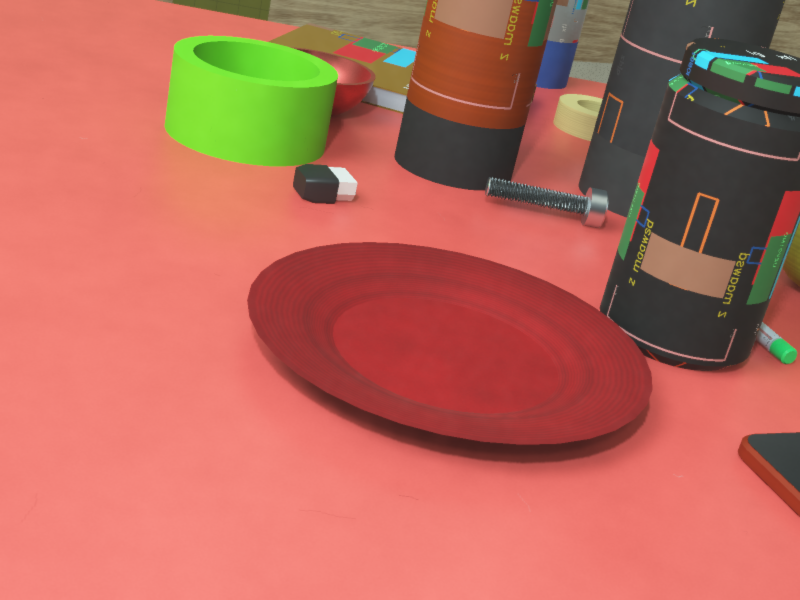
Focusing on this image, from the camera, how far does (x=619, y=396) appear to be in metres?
0.482

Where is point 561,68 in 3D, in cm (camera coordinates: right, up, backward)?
(13.6, 19.4, -98.7)

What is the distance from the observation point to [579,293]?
605mm

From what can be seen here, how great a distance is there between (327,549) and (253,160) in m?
0.348

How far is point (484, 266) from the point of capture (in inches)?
22.63

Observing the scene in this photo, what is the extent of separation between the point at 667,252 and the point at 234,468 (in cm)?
23.0

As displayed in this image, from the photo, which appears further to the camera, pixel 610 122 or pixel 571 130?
pixel 571 130

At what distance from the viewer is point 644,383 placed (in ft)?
1.618

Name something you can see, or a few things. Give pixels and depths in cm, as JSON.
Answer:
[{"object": "plate", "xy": [449, 343], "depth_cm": 51.4}]

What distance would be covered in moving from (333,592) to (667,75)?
43.9 centimetres

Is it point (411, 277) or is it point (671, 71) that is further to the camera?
point (671, 71)

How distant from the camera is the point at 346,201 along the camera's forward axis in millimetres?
656

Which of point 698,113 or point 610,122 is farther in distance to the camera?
point 610,122

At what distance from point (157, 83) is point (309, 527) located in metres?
0.474

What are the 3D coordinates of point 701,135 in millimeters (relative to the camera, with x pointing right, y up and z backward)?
(130, 71, -505)

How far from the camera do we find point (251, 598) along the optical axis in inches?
13.64

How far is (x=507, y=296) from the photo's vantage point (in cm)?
55.7

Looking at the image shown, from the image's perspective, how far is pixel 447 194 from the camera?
27.58 inches
